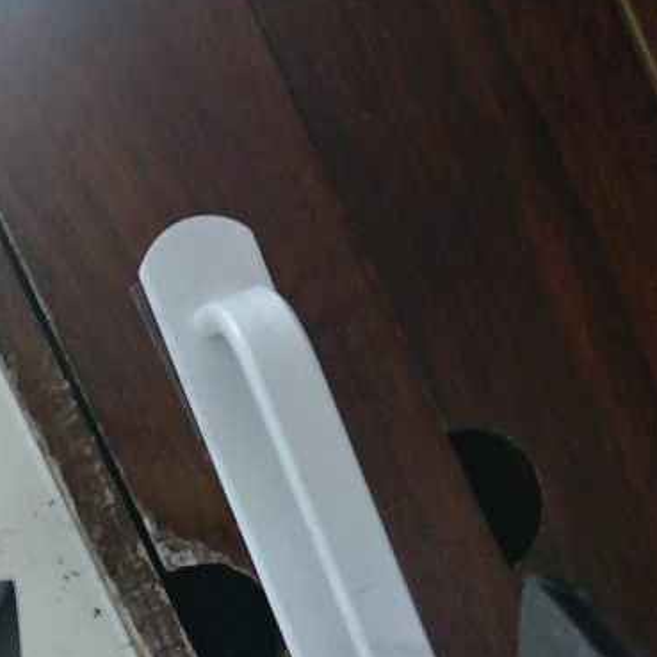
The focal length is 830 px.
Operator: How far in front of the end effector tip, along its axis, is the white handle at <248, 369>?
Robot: 2.1 centimeters
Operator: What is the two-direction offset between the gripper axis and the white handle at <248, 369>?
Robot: left by 0.4 centimeters, up by 3.6 centimeters
